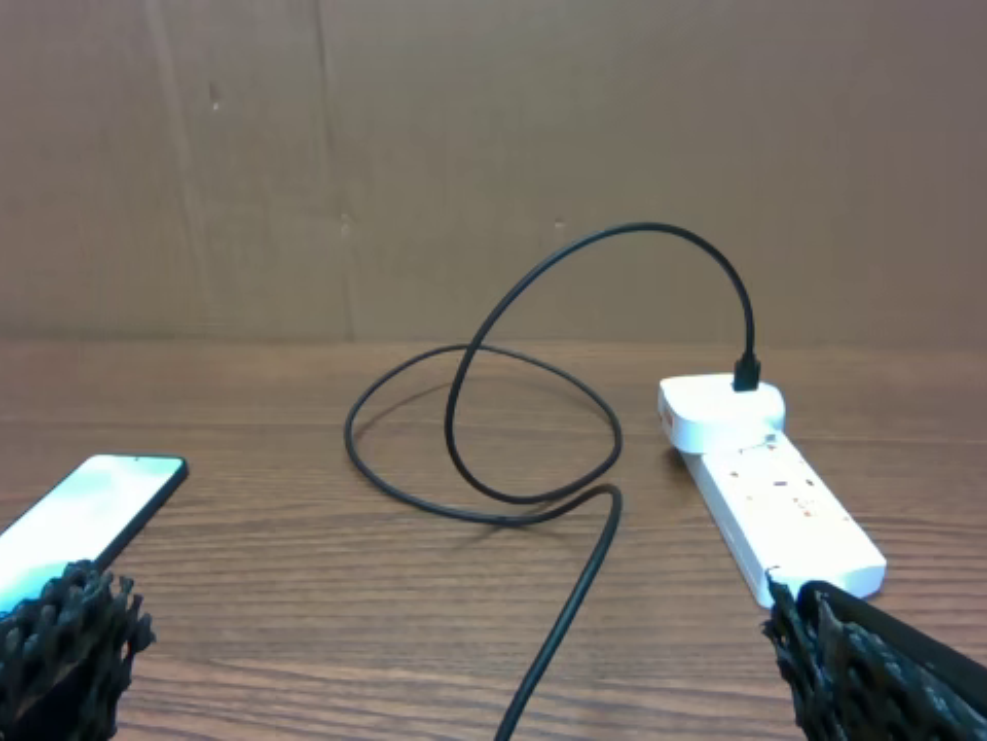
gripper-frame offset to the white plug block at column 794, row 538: Right 0.164 m, down 0.146 m and forward 0.199 m
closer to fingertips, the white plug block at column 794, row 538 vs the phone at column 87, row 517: The white plug block
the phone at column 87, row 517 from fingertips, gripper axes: Left 0.229 m, down 0.175 m and forward 0.250 m
